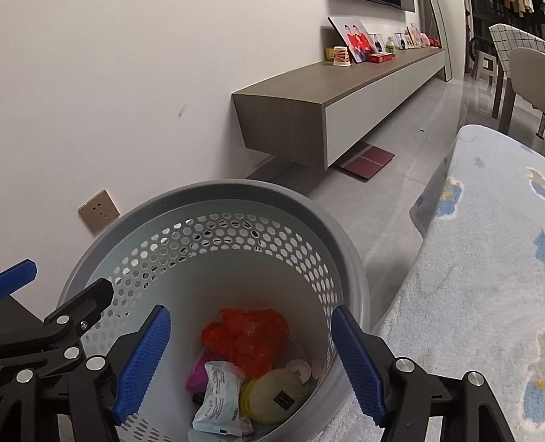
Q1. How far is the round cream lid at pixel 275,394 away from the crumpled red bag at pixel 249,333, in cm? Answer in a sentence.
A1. A straight line from the round cream lid at pixel 275,394 to the crumpled red bag at pixel 249,333 would be 8.7 cm long.

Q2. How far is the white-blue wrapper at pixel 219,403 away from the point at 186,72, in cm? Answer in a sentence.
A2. A straight line from the white-blue wrapper at pixel 219,403 to the point at 186,72 would be 75.0 cm long.

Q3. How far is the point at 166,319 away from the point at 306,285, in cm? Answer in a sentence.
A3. A straight line from the point at 166,319 to the point at 306,285 would be 18.8 cm long.

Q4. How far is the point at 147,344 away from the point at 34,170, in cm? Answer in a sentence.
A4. A straight line from the point at 147,344 to the point at 34,170 would be 60.9 cm long.

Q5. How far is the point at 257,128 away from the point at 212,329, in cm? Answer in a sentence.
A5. A straight line from the point at 257,128 to the point at 212,329 would be 63.0 cm long.

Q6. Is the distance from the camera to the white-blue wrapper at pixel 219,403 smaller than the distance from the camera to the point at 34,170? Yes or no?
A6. Yes.

